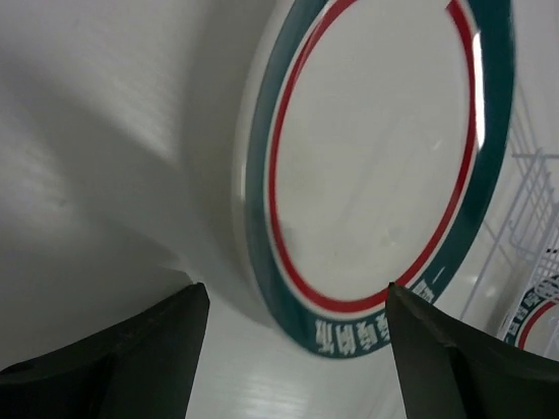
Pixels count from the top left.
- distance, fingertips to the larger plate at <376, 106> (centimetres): 9.7
